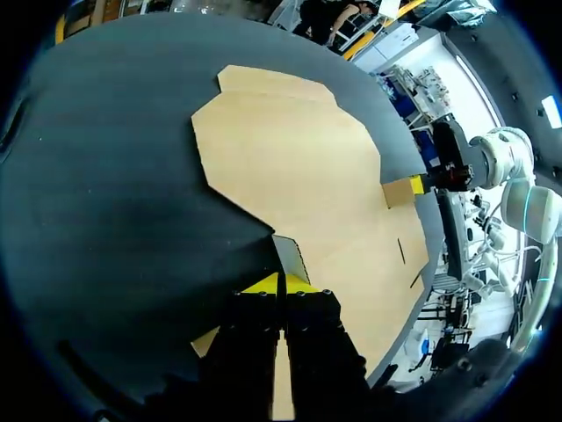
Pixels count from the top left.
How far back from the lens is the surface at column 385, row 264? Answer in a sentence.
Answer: I'd estimate 0.199 m.
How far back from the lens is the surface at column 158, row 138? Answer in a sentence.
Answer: I'd estimate 0.106 m.
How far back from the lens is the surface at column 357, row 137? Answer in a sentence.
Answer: I'd estimate 0.246 m.
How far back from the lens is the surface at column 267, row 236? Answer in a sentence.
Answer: I'd estimate 0.131 m.
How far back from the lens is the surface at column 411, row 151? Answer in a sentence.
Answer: I'd estimate 0.444 m.
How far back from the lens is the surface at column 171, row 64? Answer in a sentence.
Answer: I'd estimate 0.125 m.
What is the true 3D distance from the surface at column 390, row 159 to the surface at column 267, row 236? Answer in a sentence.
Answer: The distance is about 0.299 m.
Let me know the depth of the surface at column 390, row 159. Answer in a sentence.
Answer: I'd say 0.304 m.
